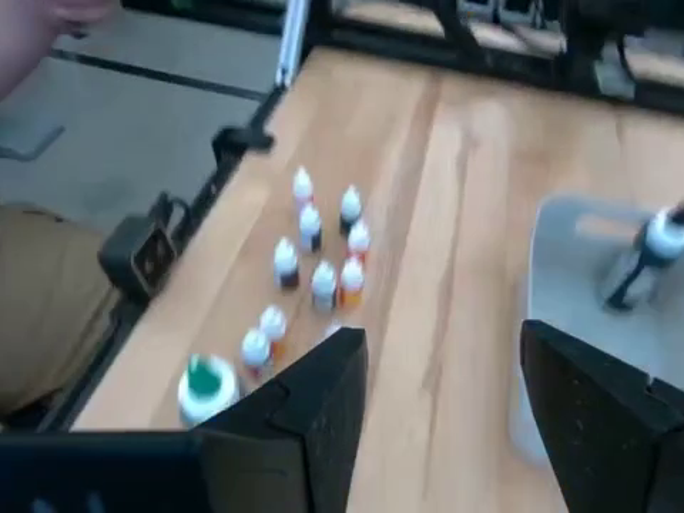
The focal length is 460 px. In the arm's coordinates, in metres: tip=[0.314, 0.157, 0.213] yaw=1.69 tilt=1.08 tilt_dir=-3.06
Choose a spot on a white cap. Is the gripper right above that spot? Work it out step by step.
White cap: at (254, 346)
Going straight down, the gripper lands: below the image
Gap right in the image ≈ -0.097 m
Gap up in the image ≈ 0.099 m
Image right, in the arm's axes = (cos(yaw), sin(yaw)) = (cos(1.69), sin(1.69)) = (-0.119, 0.993)
Image up, in the arm's axes = (-sin(yaw), cos(yaw)) = (-0.993, -0.119)
Move = gap right * image right + gap up * image up = -0.097 * (-0.119, 0.993) + 0.099 * (-0.993, -0.119) = (-0.087, -0.108) m
Target = tip + move = (0.314, 0.157) + (-0.087, -0.108) = (0.227, 0.049) m
Length of the move = sqrt((-0.087)^2 + (-0.108)^2) = 0.139 m
Lined up (within 0.02 m)? 0.139 >= 0.02, so no
